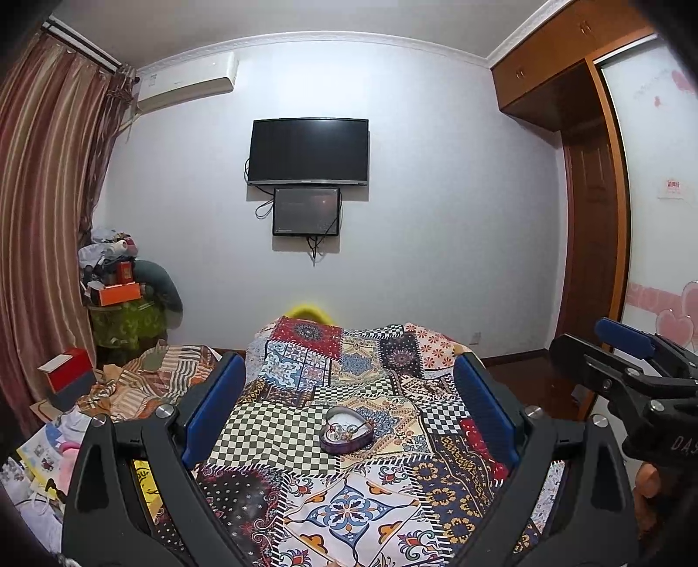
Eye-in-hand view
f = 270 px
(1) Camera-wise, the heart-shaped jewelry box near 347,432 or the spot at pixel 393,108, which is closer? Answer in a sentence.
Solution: Of the heart-shaped jewelry box near 347,432 and the spot at pixel 393,108, nearest the camera position is the heart-shaped jewelry box near 347,432.
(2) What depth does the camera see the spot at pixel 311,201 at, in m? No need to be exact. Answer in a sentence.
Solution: Looking through the camera, the spot at pixel 311,201 is about 1.52m away.
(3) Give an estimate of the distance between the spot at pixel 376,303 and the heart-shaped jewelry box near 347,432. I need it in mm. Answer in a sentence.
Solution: The actual distance between the spot at pixel 376,303 and the heart-shaped jewelry box near 347,432 is close to 1310mm.
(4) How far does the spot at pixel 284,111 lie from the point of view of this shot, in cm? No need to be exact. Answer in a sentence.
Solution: In this image, the depth of the spot at pixel 284,111 is roughly 148cm.
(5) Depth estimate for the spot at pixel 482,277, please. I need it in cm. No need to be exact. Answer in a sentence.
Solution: Measured from the camera, the spot at pixel 482,277 is 177cm away.
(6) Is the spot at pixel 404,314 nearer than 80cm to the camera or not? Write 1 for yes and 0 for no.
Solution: 0
